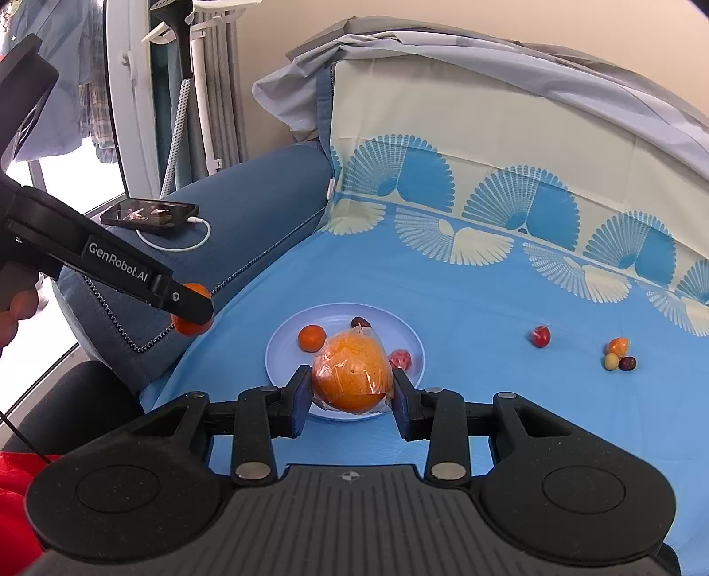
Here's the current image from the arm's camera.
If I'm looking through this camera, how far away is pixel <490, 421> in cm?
8.6
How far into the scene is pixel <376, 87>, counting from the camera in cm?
64.5
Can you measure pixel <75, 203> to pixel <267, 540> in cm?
246.2
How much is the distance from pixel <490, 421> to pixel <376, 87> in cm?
75.9
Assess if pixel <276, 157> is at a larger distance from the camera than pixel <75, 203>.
No.
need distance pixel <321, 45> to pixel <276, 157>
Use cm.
32.1
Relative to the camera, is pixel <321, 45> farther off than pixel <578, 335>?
Yes.
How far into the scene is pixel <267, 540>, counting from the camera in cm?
3.9
